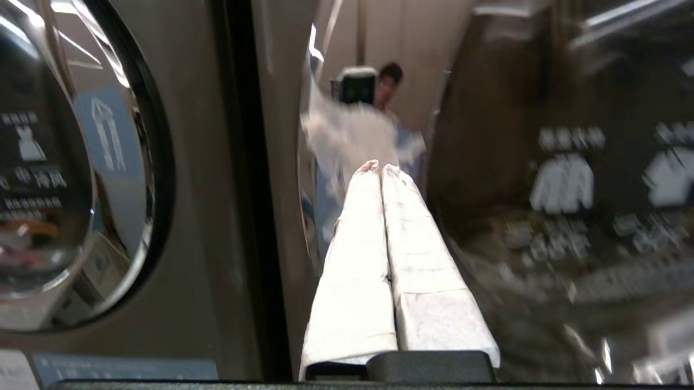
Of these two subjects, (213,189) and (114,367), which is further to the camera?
(114,367)

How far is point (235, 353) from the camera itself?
1.627 ft

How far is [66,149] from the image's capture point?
0.428 m

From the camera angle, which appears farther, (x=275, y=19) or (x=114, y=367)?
(x=114, y=367)

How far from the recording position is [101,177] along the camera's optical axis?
428 mm

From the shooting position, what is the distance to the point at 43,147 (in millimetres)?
433

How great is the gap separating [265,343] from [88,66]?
408 millimetres

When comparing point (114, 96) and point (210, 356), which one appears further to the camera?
point (210, 356)

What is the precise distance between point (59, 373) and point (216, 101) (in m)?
0.488

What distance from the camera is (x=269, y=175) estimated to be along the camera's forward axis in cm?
44.4

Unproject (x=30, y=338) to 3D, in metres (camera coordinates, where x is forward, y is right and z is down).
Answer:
(0.529, -0.470, 0.207)

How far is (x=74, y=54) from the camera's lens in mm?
383

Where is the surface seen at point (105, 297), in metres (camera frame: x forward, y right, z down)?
(0.479, -0.325, 0.132)

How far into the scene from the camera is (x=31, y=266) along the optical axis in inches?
19.36

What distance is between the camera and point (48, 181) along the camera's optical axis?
446mm

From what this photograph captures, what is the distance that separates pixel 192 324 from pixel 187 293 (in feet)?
0.149

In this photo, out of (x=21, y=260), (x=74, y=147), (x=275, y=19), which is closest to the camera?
(x=275, y=19)

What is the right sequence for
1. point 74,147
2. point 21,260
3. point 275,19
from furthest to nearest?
point 21,260, point 74,147, point 275,19

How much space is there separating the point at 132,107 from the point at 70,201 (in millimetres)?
164

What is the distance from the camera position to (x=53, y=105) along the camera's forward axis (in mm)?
409

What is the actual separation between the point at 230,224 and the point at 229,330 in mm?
150

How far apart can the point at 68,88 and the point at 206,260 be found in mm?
249

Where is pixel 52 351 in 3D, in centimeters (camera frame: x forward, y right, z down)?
(52.9, -43.8, 22.7)
